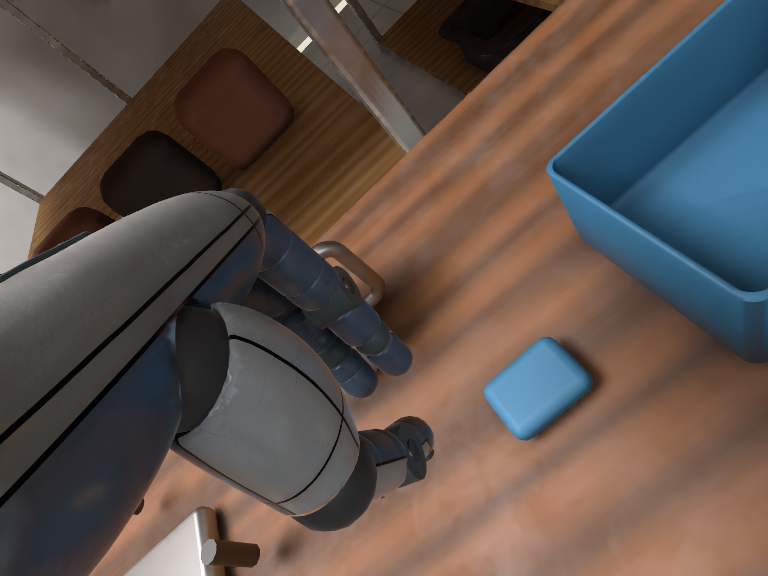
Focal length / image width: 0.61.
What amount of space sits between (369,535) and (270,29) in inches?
61.56

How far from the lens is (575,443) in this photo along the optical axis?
0.285 m

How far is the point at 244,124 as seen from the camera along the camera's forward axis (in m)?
1.055

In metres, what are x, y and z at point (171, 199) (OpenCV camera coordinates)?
(-0.047, -0.020, 0.107)

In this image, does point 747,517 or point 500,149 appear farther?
point 500,149

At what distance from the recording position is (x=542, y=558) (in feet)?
0.877

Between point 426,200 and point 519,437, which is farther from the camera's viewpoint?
point 426,200

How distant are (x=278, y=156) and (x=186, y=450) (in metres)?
1.058

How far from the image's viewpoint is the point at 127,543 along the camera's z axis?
473 millimetres

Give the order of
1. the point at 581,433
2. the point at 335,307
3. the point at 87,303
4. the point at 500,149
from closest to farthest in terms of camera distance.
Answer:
the point at 87,303
the point at 335,307
the point at 581,433
the point at 500,149

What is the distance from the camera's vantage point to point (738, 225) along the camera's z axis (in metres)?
0.286

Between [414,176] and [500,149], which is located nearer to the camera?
[500,149]

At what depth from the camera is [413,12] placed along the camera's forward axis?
2212 mm

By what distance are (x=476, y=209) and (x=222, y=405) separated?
1.197 feet

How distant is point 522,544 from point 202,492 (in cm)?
30.5

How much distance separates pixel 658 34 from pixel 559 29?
0.100 meters

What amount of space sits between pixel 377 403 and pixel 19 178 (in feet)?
10.810

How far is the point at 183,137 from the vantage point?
149.3 centimetres

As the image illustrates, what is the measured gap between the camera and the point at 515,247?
14.75 inches

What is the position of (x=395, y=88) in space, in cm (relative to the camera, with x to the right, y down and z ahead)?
(5.1, -88.1, 211.4)

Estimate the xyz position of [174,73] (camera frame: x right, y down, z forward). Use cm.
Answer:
(-83.7, -85.7, 191.3)

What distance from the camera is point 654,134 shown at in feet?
1.023

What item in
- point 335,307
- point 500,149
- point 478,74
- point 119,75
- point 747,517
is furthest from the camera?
point 119,75
